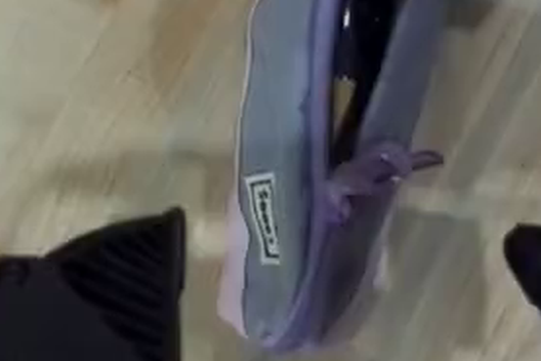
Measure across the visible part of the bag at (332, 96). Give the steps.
Actual size ≈ 7.5 cm
Endpoints: (245, 89), (422, 105)
Size in the image = √((422 − 245)² + (105 − 89)²) = 178 px
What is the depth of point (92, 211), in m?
0.366
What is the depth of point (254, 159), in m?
0.306
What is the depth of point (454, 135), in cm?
36.7
